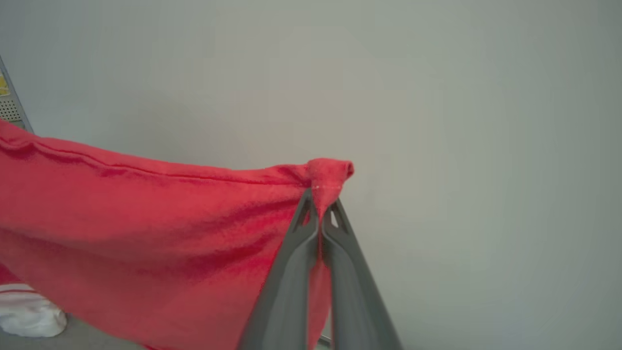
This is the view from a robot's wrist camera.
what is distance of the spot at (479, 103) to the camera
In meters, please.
0.227 meters.

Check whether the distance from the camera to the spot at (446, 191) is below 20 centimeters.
No

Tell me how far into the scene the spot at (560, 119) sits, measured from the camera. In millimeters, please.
220 millimeters from the camera.

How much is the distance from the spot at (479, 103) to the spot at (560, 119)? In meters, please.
Roughly 0.078 meters in a straight line.

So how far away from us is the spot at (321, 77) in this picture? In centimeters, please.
It's 25.7 centimeters away.

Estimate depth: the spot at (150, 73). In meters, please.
It's about 0.320 meters away.

